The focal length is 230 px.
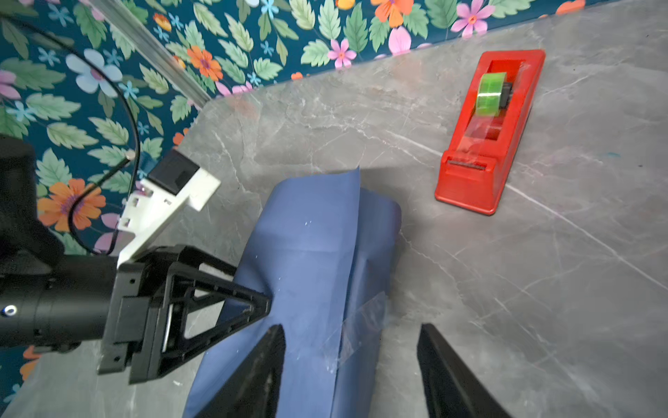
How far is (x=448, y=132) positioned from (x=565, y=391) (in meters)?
0.256

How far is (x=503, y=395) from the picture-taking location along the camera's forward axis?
17.5 cm

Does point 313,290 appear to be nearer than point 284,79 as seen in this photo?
Yes

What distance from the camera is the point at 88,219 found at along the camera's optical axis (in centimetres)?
51.8

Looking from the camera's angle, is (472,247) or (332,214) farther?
(472,247)

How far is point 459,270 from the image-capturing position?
22.6 centimetres

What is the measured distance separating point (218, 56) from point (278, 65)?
164mm

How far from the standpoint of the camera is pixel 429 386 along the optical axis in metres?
0.085

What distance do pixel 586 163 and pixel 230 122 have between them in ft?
2.065

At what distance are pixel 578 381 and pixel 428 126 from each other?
27.4cm

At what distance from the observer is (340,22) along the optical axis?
1.463ft

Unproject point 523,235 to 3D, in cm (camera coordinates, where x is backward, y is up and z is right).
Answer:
(-22.0, -3.0, 16.3)

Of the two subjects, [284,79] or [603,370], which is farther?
[284,79]

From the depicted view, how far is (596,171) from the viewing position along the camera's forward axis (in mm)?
222

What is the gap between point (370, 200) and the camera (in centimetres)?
21.9

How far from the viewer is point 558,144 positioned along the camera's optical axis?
24.6cm

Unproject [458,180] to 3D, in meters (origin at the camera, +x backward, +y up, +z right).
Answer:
(-0.219, 0.019, 0.102)

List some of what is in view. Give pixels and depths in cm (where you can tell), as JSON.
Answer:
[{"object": "red tape dispenser", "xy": [484, 145], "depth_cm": 22.1}, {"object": "clear tape strip", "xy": [358, 322]}]
